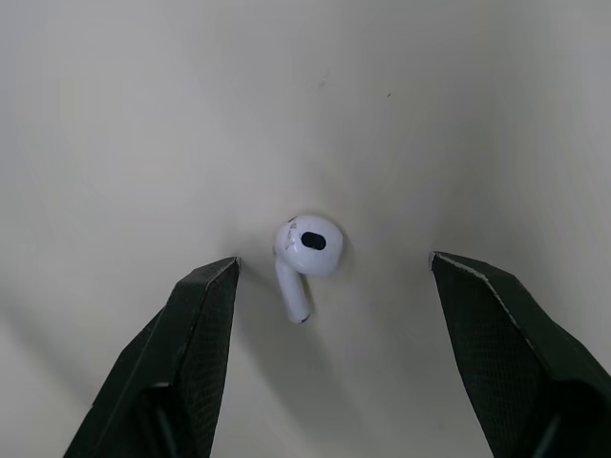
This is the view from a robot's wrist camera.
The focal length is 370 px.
more remote of point (246, 100) and point (339, 394) - point (339, 394)
the short stem at (294, 292) range from camera - 106 mm
farthest of point (474, 266) and point (233, 217) - point (233, 217)
3D dist the short stem at (294, 292) to point (488, 437) - 56 mm
closer to camera (point (250, 127) vs point (488, 437)) - point (488, 437)
